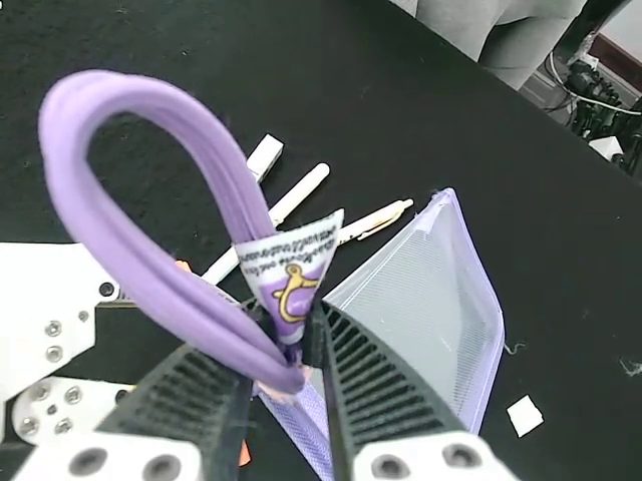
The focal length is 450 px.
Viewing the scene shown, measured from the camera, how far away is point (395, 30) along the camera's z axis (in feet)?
1.461

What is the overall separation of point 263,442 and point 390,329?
0.121 m

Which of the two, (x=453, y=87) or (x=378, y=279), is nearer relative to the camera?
(x=378, y=279)

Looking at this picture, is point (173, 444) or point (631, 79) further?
point (631, 79)

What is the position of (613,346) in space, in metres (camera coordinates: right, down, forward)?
(0.246, 0.091, 0.374)

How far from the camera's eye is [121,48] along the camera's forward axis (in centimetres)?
38.3

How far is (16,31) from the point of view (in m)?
0.371

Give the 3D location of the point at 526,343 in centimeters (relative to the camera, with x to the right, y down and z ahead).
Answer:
(16.7, 8.5, 36.1)

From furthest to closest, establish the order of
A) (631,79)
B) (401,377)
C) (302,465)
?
(631,79)
(302,465)
(401,377)

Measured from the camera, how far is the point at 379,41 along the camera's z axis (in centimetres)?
43.7

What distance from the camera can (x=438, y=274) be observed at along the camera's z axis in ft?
1.205

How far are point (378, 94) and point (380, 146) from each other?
5.5 centimetres

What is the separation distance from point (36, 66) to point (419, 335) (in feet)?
1.212

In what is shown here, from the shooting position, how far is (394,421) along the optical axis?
8.6 cm

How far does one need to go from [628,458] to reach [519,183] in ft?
0.770

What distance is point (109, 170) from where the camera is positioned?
0.344m

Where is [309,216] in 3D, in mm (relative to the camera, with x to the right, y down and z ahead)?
(-4, -15, 362)

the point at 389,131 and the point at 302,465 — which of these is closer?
the point at 302,465

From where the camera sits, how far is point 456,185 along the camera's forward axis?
0.398 metres

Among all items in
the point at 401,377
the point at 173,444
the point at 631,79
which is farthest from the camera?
the point at 631,79

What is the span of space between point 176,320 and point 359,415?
0.041 metres

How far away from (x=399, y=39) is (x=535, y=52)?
451 millimetres

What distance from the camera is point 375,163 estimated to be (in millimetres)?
390
